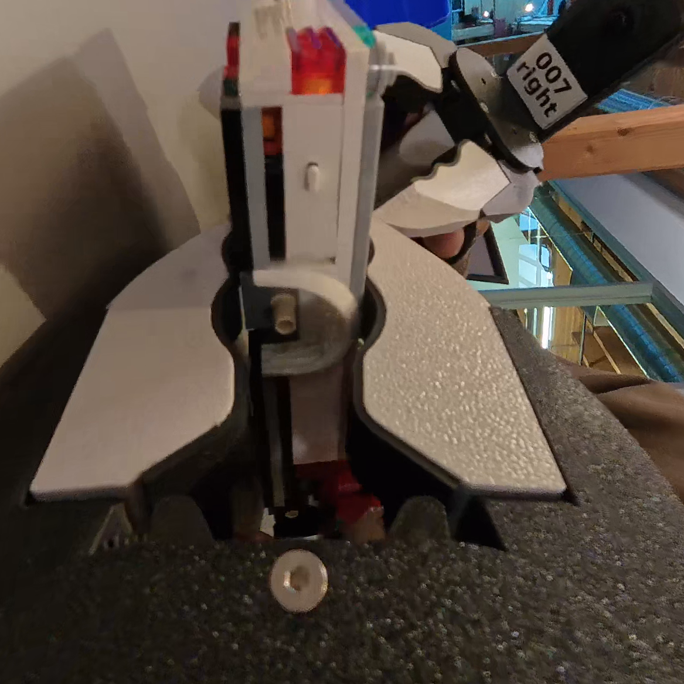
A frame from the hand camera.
depth to the spot at (240, 413): 76 mm
the spot at (574, 142) depth: 1614 mm
the spot at (66, 215) camera distance: 93 mm
more remote of the spot at (176, 439) and the spot at (270, 443): The spot at (270, 443)
3D dist the spot at (574, 142) to the spot at (240, 413): 1881 mm
